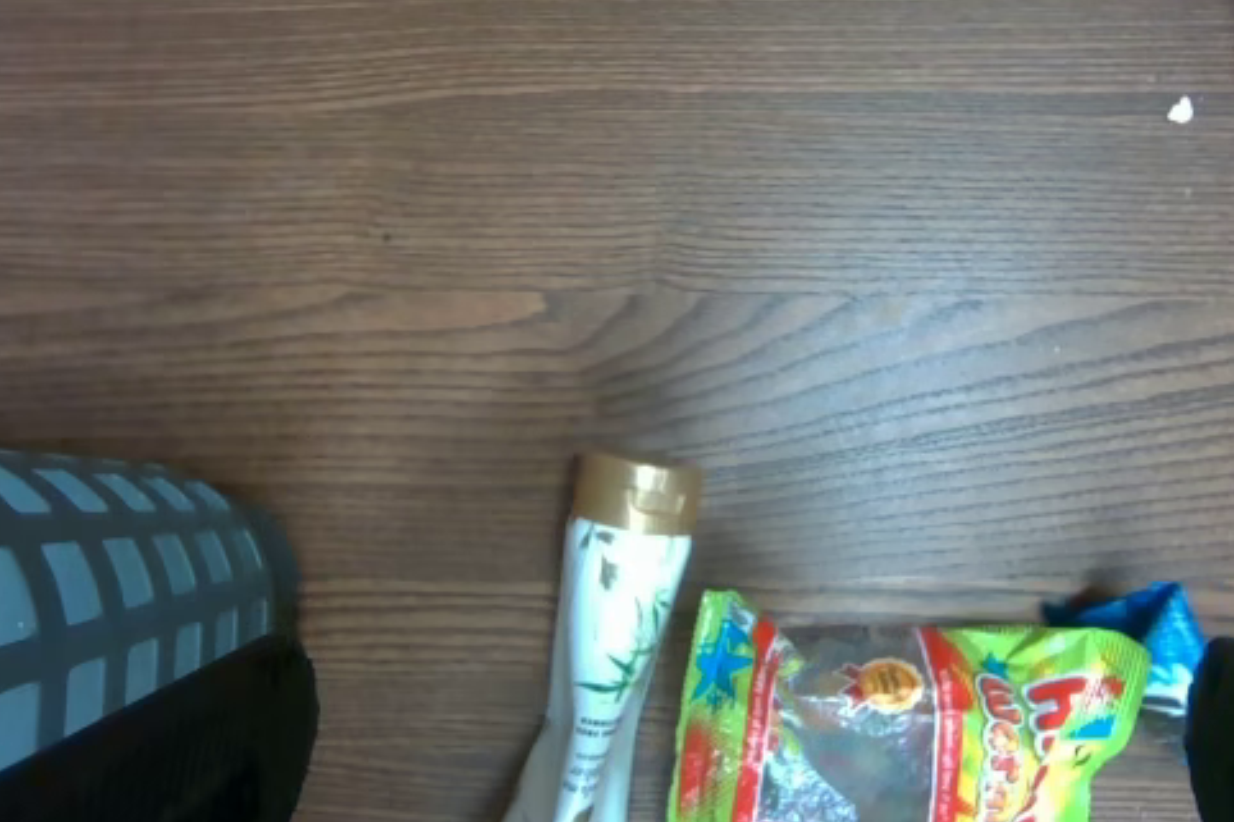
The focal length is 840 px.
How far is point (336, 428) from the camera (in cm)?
35.2
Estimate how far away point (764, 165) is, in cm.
36.1
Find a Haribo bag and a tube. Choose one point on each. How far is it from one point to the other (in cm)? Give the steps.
Haribo bag: pixel (894, 736), depth ≈ 30.6 cm
Tube: pixel (638, 492), depth ≈ 30.3 cm
Difference across the image ≈ 13.0 cm
Depth difference = 30.6 - 30.3 = 0.3 cm
Total distance = √(difference across the image² + depth difference²) = √(13.0² + 0.3²) = 13.0 cm
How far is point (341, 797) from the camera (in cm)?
34.2
